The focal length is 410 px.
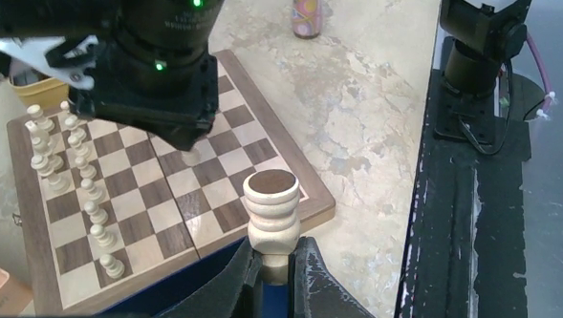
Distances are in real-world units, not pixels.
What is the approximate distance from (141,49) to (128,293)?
222 mm

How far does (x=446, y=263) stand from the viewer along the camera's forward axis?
0.385m

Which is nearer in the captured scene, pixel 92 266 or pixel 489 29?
pixel 92 266

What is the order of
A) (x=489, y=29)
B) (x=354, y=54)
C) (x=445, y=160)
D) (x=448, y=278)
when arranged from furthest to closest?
(x=354, y=54), (x=445, y=160), (x=489, y=29), (x=448, y=278)

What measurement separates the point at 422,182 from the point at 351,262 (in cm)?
12.6

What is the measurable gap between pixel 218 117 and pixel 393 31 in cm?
31.8

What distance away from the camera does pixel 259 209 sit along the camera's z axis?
0.387ft

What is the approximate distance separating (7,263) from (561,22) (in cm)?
79.2

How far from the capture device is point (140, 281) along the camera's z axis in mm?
369

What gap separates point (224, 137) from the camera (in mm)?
472

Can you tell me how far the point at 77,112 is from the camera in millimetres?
273

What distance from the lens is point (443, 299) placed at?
1.190 ft

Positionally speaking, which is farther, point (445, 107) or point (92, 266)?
point (445, 107)

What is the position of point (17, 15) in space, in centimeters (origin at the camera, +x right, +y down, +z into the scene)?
(-11.3, -6.1, 18.5)

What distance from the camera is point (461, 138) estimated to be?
0.473m

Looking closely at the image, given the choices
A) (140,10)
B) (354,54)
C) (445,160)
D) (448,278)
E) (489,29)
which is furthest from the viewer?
(354,54)

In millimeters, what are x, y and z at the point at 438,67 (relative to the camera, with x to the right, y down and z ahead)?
(221, -128, 570)

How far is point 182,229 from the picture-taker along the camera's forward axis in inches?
15.77

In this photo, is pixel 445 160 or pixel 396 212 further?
pixel 445 160

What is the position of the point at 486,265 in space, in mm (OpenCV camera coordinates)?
(196, 102, 377)

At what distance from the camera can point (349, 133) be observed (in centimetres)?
50.3

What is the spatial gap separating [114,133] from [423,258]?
0.367 m

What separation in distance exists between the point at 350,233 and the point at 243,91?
0.225 meters
